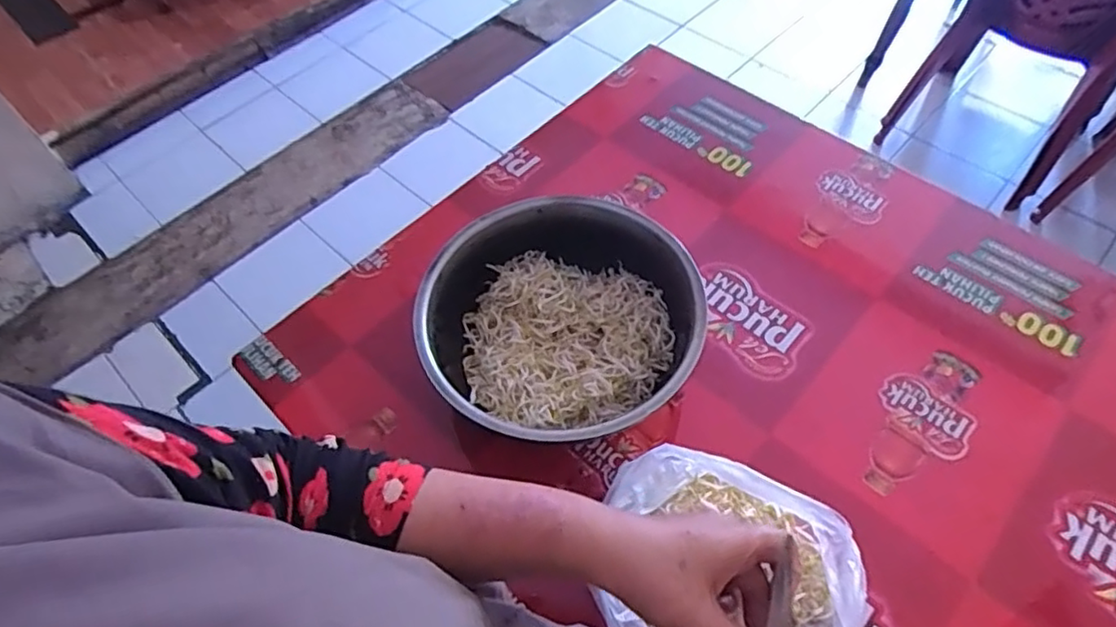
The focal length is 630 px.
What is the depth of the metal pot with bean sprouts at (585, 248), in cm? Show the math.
Opposite edges: (413, 318), (706, 318)
Physical span ≈ 32.5 cm
Span in pixels = 706 − 413 = 293 px
Distance = focal length × physical span ÷ span in pixels = 630 × 32.5 ÷ 293 = 69.9 cm
